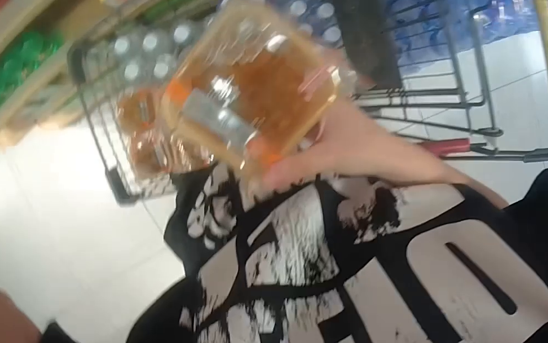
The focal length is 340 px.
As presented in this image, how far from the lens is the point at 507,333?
138 millimetres

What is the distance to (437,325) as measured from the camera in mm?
167

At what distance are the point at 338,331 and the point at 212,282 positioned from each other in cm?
10.7

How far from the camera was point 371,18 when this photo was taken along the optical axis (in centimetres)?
60.0

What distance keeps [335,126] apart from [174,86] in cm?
11.8

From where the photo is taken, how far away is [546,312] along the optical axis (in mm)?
131

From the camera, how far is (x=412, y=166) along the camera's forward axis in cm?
25.9

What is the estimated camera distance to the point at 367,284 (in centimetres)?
22.0

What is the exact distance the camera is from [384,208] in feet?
0.869

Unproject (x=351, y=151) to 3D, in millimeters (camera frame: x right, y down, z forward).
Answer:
(56, -15, 245)

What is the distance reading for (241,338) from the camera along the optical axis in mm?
189

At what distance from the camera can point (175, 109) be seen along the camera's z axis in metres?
0.209

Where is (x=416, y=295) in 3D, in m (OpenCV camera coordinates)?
(0.088, 0.077, 0.190)

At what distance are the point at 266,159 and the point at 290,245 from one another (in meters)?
0.071

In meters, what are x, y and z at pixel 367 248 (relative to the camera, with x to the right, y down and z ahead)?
(0.069, 0.057, 0.241)
